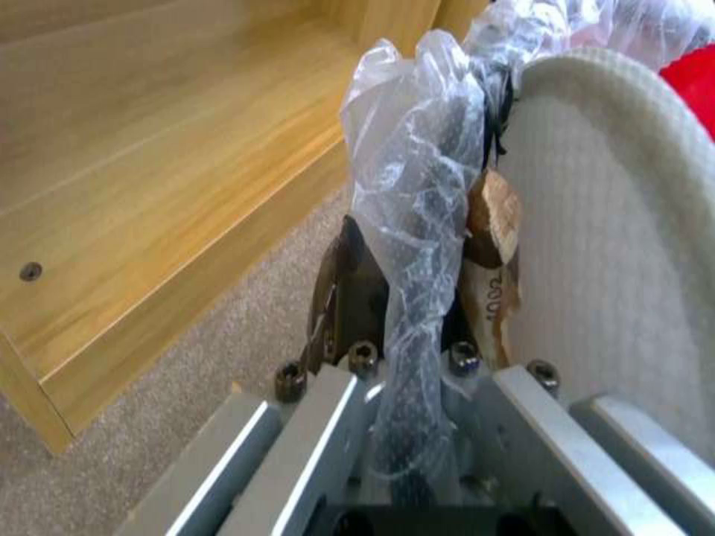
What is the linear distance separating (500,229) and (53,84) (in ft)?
1.539

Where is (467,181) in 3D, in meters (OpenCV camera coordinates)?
(0.035, -0.021, 0.114)

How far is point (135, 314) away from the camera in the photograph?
304 mm

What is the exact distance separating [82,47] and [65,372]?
0.309m

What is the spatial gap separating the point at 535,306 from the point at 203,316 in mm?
368

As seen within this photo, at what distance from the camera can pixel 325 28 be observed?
0.620 metres

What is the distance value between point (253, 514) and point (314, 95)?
0.509m

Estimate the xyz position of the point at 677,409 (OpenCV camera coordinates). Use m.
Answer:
(0.079, 0.026, 0.088)

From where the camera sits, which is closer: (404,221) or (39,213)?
(404,221)

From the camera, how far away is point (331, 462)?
0.254ft

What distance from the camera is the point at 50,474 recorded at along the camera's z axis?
11.96 inches

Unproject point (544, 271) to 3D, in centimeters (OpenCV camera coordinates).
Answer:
(6.5, 0.0, 12.5)

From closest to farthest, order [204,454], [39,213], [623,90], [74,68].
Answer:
[204,454], [623,90], [39,213], [74,68]

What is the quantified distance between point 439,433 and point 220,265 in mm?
333

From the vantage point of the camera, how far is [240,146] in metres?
0.424

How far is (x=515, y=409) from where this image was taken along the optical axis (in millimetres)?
79

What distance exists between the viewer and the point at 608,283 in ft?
0.342

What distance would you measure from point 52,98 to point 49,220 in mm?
127

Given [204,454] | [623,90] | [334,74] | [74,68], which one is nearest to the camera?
[204,454]

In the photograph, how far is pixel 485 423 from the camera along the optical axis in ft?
0.302

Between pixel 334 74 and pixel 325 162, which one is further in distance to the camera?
pixel 334 74

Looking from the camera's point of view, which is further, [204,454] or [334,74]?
[334,74]

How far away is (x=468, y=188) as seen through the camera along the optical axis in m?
0.114
